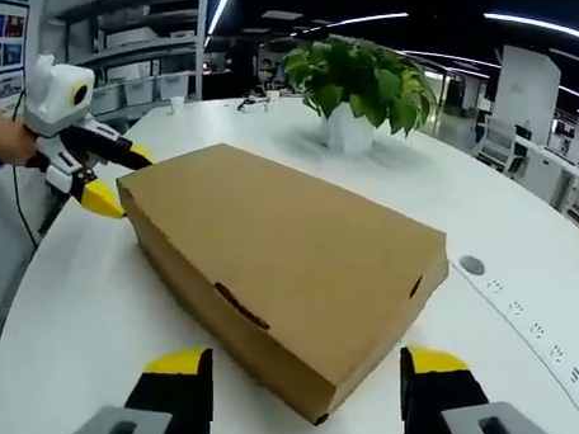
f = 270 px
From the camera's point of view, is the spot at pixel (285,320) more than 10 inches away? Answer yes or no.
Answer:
no
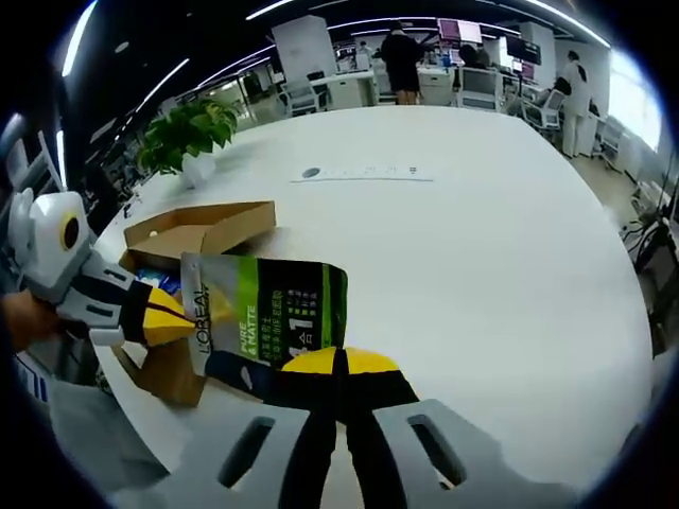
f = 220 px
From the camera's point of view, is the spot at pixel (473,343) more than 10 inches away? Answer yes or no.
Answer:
no
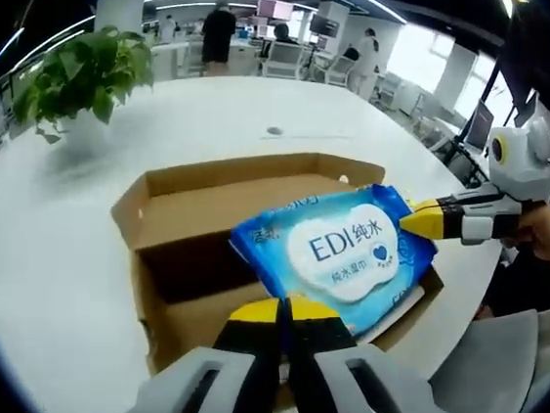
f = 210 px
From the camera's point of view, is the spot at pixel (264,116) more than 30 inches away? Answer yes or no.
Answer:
no
